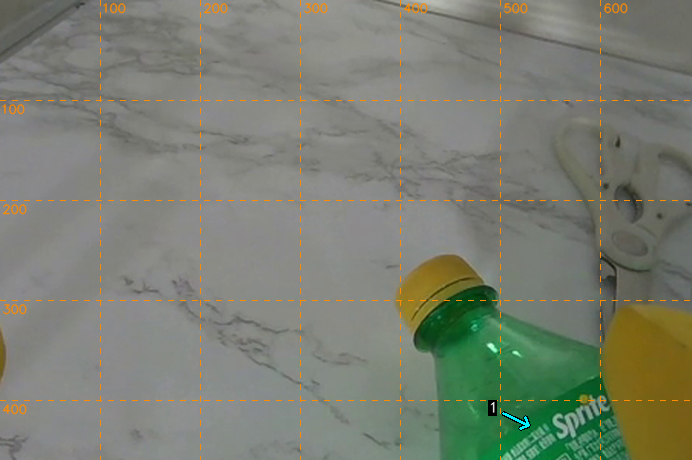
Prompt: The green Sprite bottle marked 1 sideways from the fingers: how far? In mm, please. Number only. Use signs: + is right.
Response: +57

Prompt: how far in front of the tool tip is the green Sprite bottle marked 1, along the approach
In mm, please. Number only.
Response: 28

